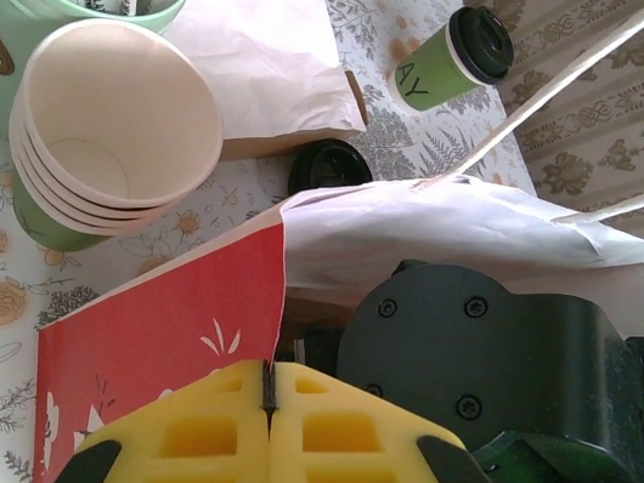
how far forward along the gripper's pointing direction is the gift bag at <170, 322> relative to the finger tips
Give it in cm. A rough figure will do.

4

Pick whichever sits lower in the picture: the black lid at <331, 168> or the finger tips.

the finger tips

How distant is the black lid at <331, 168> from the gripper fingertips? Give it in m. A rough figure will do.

0.37

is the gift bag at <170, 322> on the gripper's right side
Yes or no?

no

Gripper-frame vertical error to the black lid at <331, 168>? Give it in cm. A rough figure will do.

down 9

